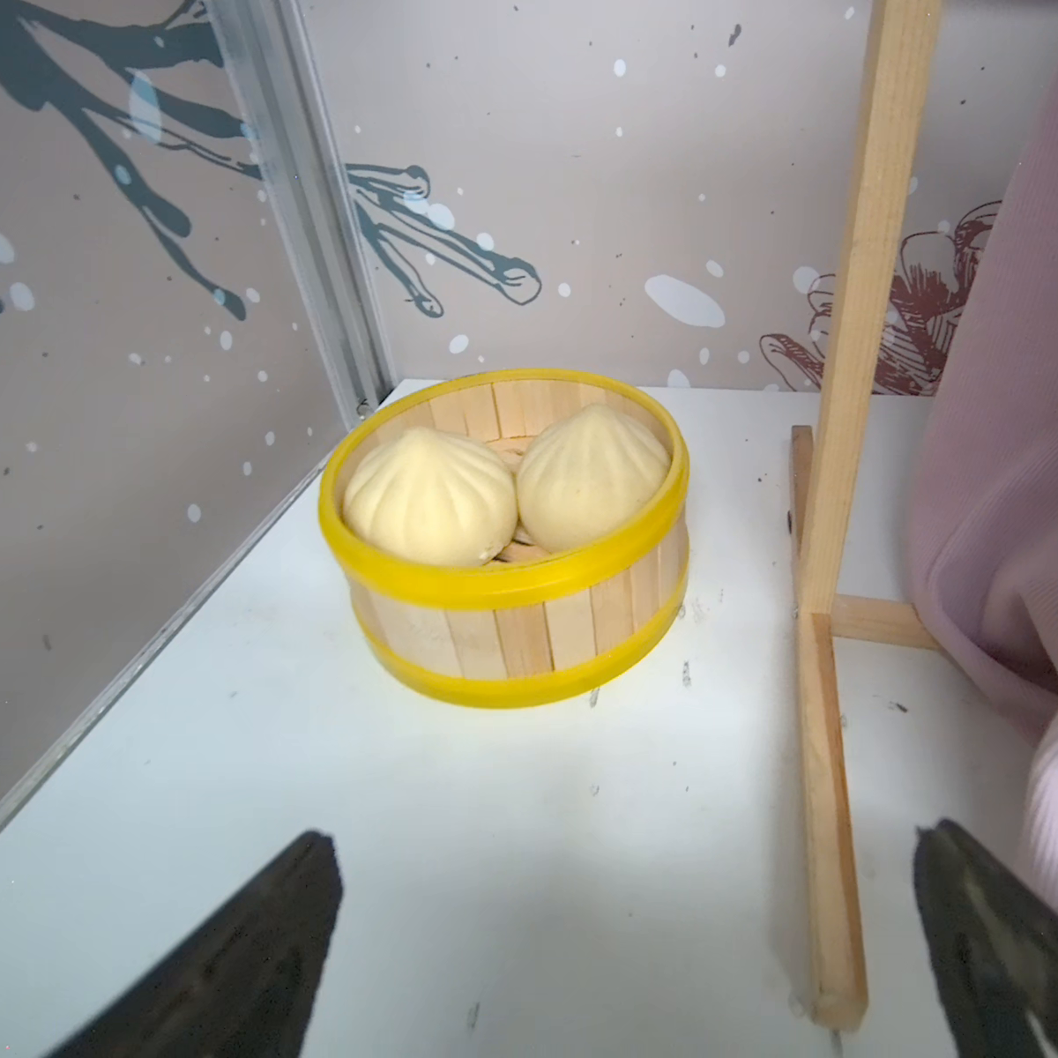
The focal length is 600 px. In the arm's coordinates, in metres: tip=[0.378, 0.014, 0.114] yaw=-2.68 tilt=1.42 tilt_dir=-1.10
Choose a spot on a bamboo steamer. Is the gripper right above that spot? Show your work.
Bamboo steamer: at (505, 586)
Going straight down, the gripper lands: below the image
Offset right in the image ≈ -0.040 m
Offset up in the image ≈ 0.109 m
Image right, in the arm's axes = (cos(yaw), sin(yaw)) = (cos(-2.68), sin(-2.68)) = (-0.895, -0.445)
Image up, in the arm's axes = (-sin(yaw), cos(yaw)) = (0.445, -0.895)
Move = offset right × image right + offset up × image up = -0.040 × (-0.895, -0.445) + 0.109 × (0.445, -0.895) = (0.084, -0.080) m
Target = tip + move = (0.378, 0.014) + (0.084, -0.080) = (0.462, -0.066) m
Length of the move = √(0.084² + (-0.080)²) = 0.116 m
Lined up (within 0.02 m)? 0.116 ≥ 0.02, so no
